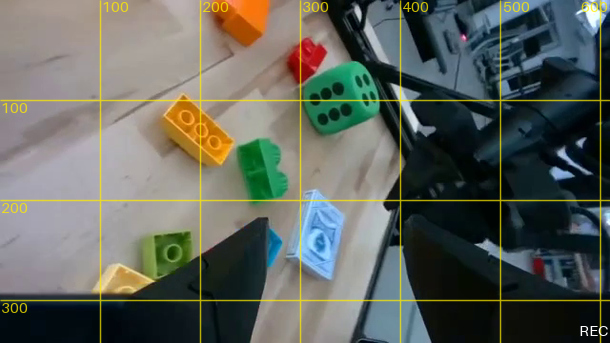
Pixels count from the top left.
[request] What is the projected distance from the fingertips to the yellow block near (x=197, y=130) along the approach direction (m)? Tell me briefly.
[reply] The yellow block near (x=197, y=130): 0.177 m.
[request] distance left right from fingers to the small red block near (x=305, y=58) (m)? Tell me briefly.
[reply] Around 0.014 m left.
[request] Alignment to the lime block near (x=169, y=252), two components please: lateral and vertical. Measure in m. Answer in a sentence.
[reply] Move 0.115 m left and 0.079 m down to align with the lime block near (x=169, y=252).
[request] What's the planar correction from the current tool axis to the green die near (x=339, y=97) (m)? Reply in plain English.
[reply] Needs 0.030 m right and 0.012 m up to point at the green die near (x=339, y=97).
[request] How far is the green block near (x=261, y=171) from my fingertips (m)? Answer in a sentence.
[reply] I estimate 0.211 m.
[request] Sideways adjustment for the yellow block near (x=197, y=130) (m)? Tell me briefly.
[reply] Roughly 0.110 m left for the yellow block near (x=197, y=130).
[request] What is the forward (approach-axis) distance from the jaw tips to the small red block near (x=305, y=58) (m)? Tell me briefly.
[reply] The small red block near (x=305, y=58): 0.353 m.
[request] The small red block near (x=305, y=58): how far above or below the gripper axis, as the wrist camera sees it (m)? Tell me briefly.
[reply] A correction of 0.060 m up.
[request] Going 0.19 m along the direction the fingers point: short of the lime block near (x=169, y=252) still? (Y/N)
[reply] N
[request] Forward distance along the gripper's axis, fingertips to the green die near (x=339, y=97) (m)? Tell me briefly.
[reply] Around 0.313 m forward.
